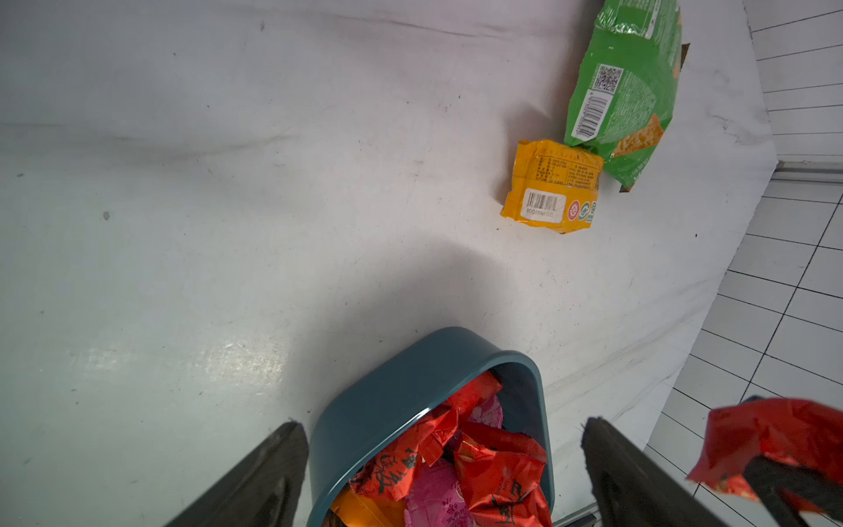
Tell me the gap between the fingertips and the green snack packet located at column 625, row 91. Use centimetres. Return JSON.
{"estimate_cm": 24.0}
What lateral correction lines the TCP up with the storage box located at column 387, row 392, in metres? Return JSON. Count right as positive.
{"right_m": -0.025}
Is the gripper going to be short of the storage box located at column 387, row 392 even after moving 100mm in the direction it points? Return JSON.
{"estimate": false}
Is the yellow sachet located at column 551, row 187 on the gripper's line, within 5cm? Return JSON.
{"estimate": false}
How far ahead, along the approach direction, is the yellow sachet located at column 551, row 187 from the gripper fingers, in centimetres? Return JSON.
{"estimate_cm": 14.4}
